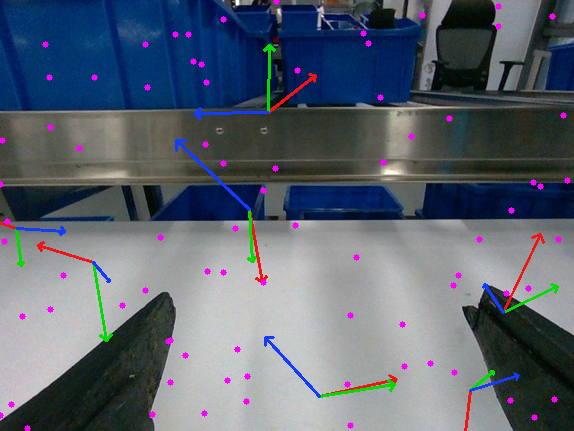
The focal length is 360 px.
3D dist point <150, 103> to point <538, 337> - 48.6 centimeters
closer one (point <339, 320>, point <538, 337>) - point <538, 337>
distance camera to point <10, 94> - 45.0 centimeters
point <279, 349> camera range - 35.2 centimeters
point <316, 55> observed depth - 89.4 centimeters
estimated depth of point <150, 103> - 46.2 centimeters
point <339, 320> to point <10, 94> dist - 48.7 centimeters
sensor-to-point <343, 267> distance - 46.6 centimeters
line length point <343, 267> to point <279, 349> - 15.2 centimeters
